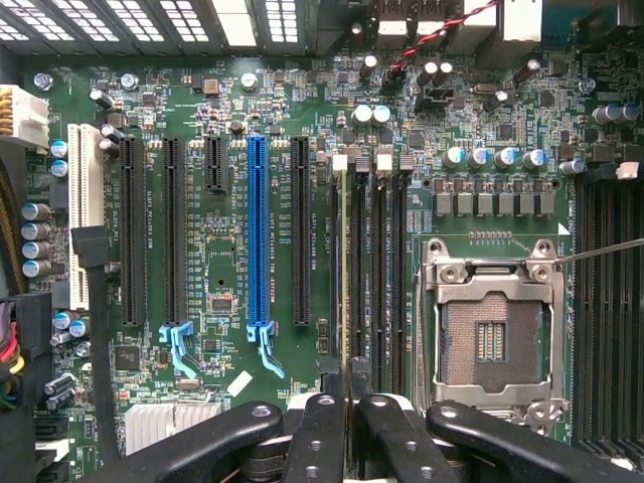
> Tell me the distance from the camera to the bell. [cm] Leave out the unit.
Not in this picture
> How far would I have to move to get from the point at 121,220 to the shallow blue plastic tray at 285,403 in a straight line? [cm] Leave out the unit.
No shallow blue plastic tray in view
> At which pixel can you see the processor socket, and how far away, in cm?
496,327, 19.8 cm
